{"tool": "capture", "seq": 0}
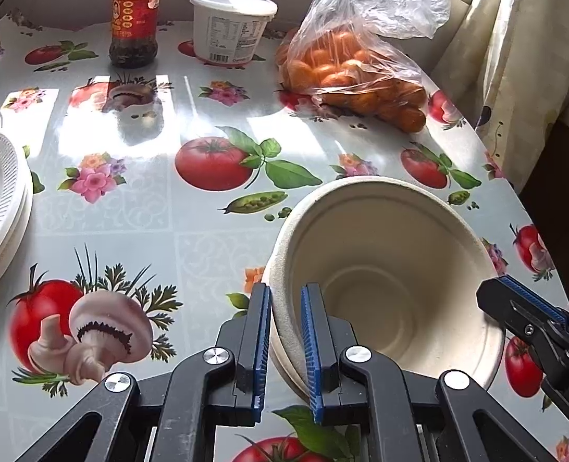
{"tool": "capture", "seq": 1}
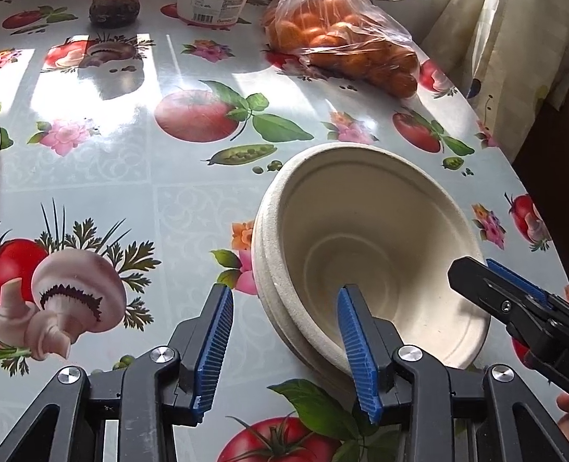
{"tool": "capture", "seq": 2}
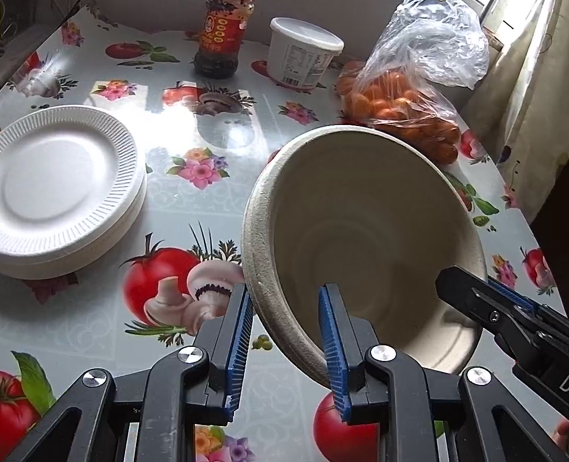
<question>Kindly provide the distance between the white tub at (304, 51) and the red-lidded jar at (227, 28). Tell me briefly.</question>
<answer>Roughly 0.12 meters.</answer>
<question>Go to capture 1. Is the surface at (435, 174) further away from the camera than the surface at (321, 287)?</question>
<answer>yes</answer>
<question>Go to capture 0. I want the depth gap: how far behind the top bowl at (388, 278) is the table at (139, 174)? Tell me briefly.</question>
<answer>Close to 0.05 meters.</answer>
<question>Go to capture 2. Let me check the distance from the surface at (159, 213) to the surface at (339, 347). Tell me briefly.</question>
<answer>About 0.21 meters apart.</answer>
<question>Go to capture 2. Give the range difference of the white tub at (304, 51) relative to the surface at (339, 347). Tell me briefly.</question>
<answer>Estimated 0.32 meters.</answer>
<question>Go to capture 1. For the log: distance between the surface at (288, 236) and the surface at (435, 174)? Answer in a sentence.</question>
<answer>My estimate is 0.22 meters.</answer>
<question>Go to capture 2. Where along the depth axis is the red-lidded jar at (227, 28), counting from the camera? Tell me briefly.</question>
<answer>Roughly 0.36 meters from the viewpoint.</answer>
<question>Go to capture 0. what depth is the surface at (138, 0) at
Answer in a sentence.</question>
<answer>The surface at (138, 0) sits about 0.27 meters away.</answer>
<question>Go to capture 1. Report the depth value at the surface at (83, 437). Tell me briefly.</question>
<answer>Close to 0.05 meters.</answer>
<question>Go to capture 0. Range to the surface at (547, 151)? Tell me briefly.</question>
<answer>Estimated at 0.74 meters.</answer>
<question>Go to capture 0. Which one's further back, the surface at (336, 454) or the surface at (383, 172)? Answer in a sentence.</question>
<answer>The surface at (383, 172) is the farther one.</answer>
